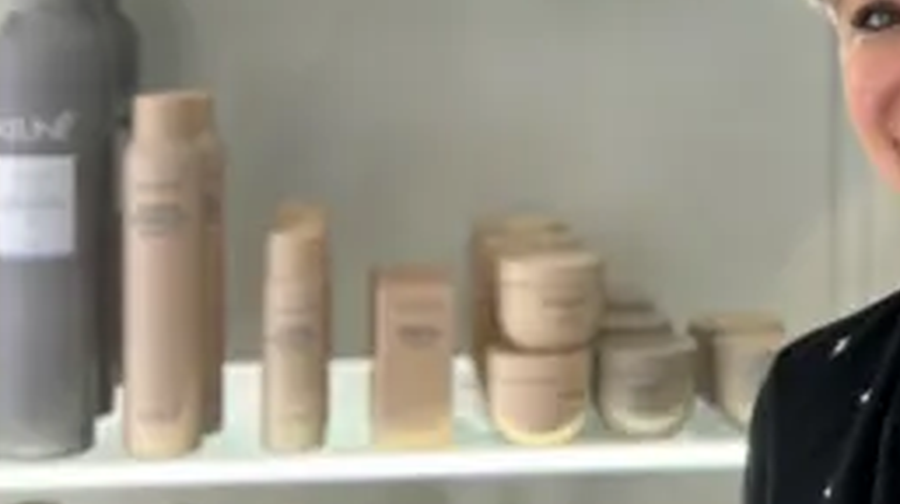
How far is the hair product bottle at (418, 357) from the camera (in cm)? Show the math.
Endpoints: (413, 264), (412, 447)
Physical span ≈ 12.5 cm
Apparent span = √((413 - 412)² + (447 - 264)²) = 183 px
Focal length ≈ 2230 px
Depth = focal length × physical span / apparent span = 2230 × 12.5 / 183 = 152.3 cm
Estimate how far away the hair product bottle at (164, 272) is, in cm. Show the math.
Endpoints: (167, 92), (160, 458)
Physical span ≈ 24.3 cm
Apparent span = √((167 - 160)² + (458 - 92)²) = 366 px
Depth = focal length × physical span / apparent span = 2230 × 24.3 / 366 = 148.1 cm
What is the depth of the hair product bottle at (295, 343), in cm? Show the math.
Endpoints: (298, 204), (295, 452)
Physical span ≈ 16.8 cm
Apparent span = √((298 - 295)² + (452 - 204)²) = 248 px
Depth = focal length × physical span / apparent span = 2230 × 16.8 / 248 = 151.1 cm
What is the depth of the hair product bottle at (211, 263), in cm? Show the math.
Endpoints: (209, 94), (216, 431)
Physical span ≈ 23.0 cm
Apparent span = √((216 - 209)² + (431 - 94)²) = 337 px
Depth = focal length × physical span / apparent span = 2230 × 23.0 / 337 = 152.2 cm
